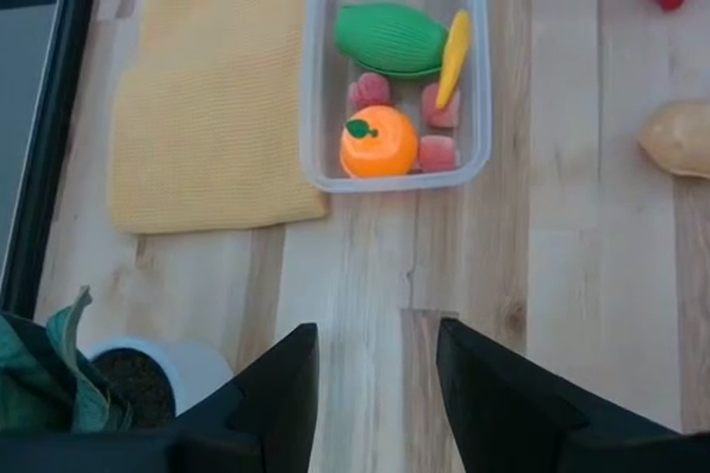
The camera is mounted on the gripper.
hand lateral shift for the container @ (330, 71) (centimeters) ... left by 1.3
hand lateral shift for the small pink toy fruit @ (436, 157) (centimeters) ... right by 6.0
hand lateral shift for the tan potato @ (696, 143) (centimeters) ... right by 20.3
hand lateral shift for the orange toy fruit @ (379, 143) (centimeters) ... right by 2.0
the orange toy fruit @ (379, 143) forward separation from the jaw tips along the approach axis (centimeters) ... 21.2
gripper advance needed to reach the small pink toy fruit @ (436, 157) (centimeters) ... 22.5
